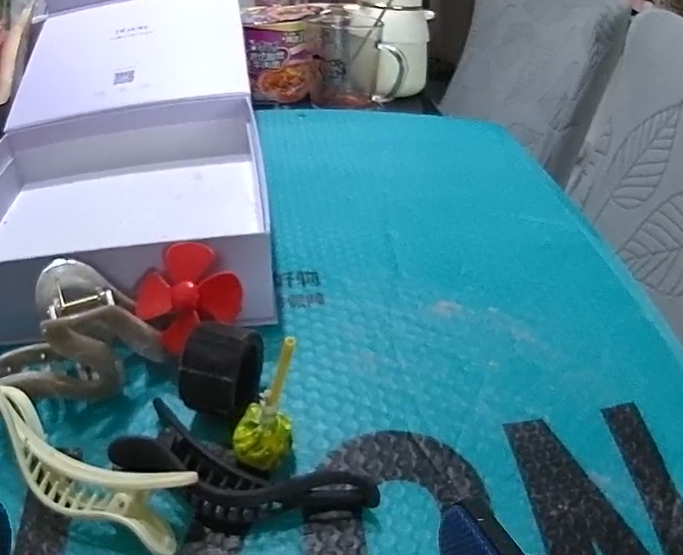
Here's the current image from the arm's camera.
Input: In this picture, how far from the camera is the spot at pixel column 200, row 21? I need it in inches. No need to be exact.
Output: 19 inches.
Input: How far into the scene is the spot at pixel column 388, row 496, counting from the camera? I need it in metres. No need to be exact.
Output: 0.21 metres.
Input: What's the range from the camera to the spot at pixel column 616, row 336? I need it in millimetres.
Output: 292 millimetres.
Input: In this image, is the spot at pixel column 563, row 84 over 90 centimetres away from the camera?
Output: No.
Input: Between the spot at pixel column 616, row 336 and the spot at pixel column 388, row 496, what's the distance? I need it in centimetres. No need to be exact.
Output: 18 centimetres.
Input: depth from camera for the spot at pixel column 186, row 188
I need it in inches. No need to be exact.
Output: 16 inches.
